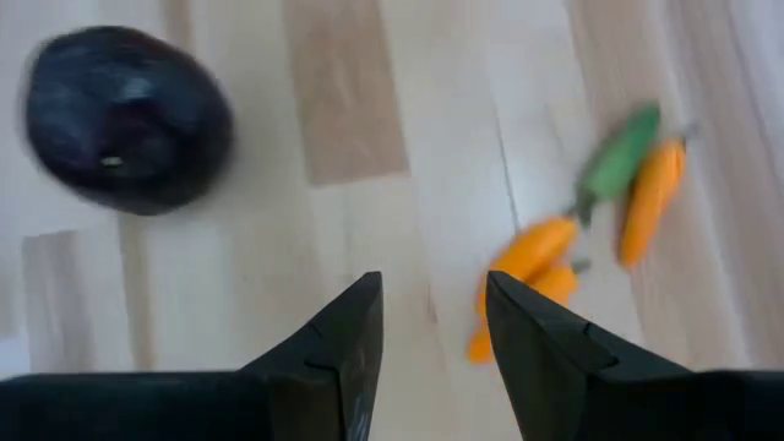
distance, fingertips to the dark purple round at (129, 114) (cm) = 11.3
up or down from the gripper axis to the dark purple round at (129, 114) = up
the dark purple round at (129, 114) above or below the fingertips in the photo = above
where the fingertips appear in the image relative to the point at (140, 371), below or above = above
